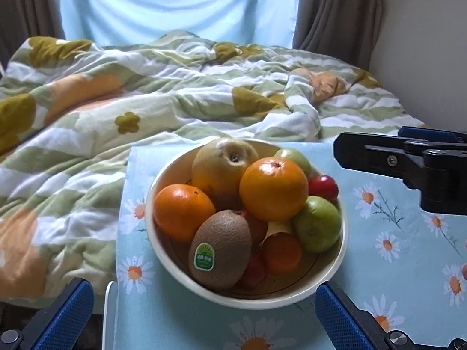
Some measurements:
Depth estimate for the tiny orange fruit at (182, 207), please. 0.218 metres.
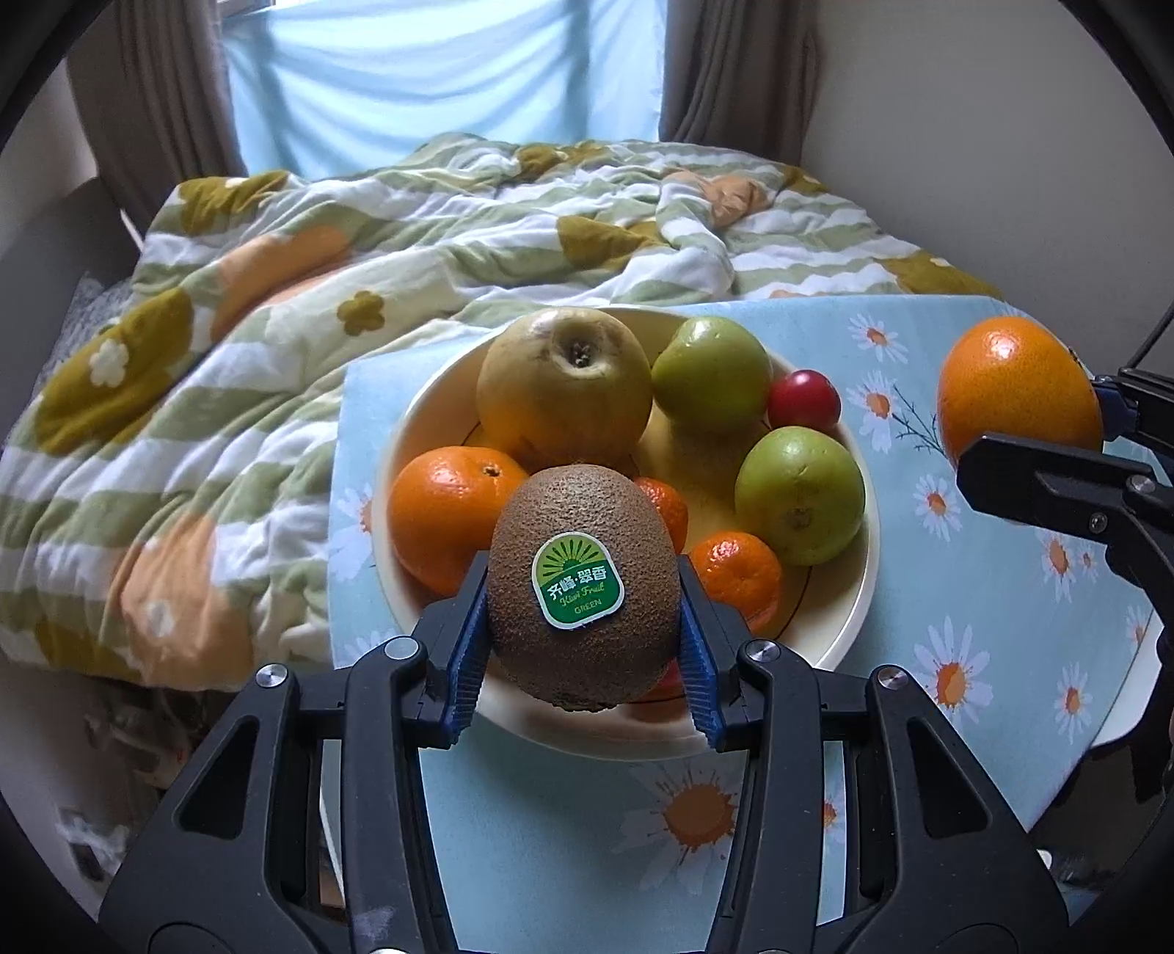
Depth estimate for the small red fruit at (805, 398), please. 0.167 metres.
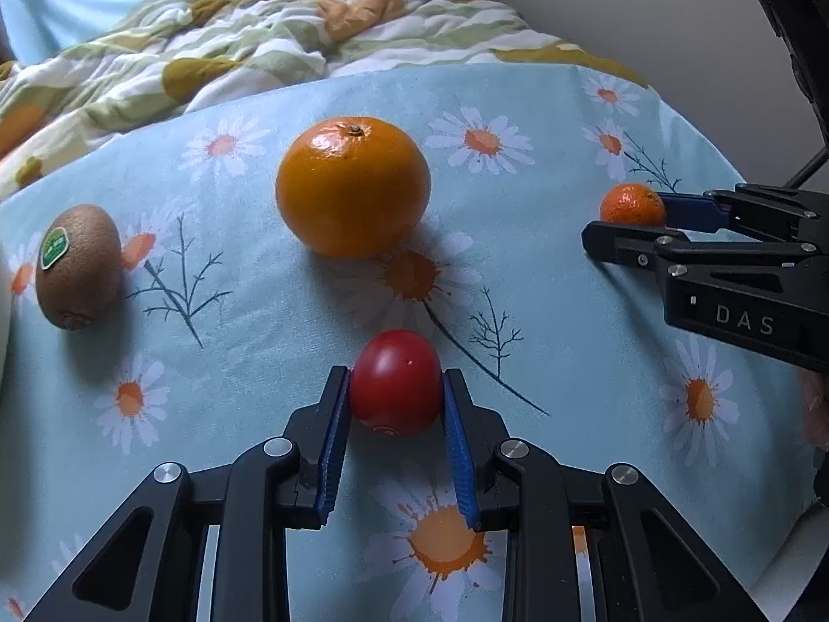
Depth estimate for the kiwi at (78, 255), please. 0.110 metres.
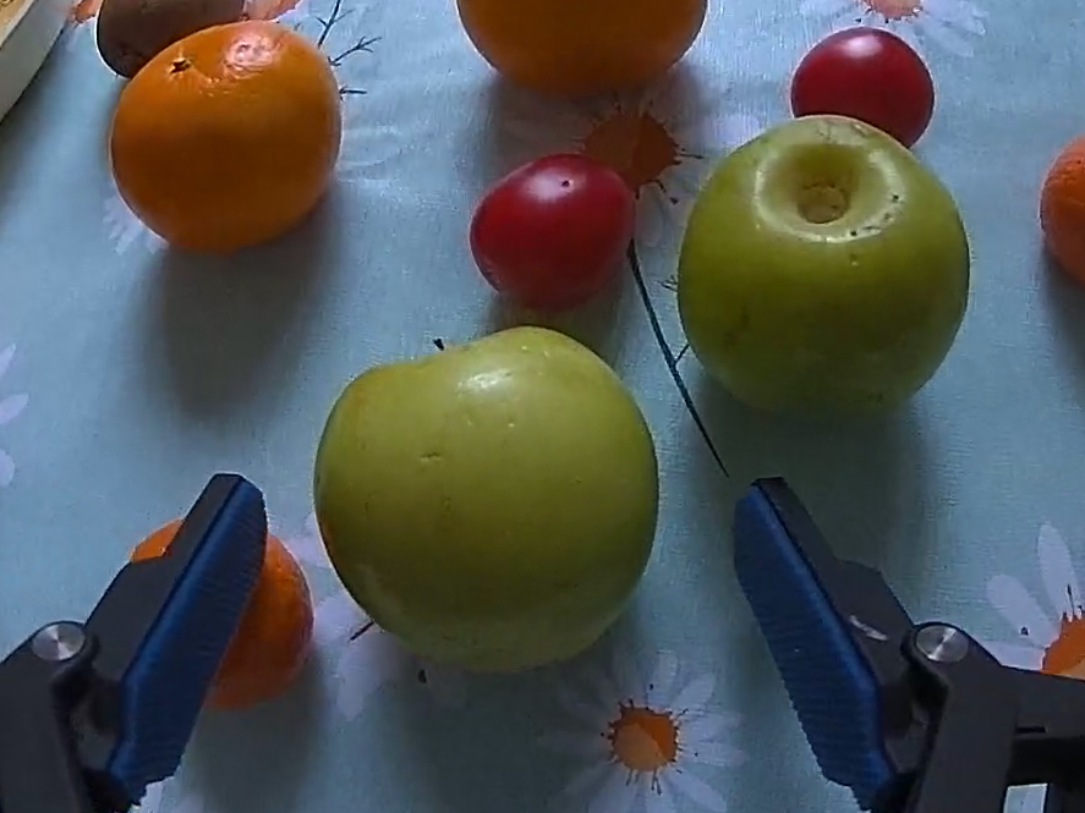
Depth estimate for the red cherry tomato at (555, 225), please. 0.141 metres.
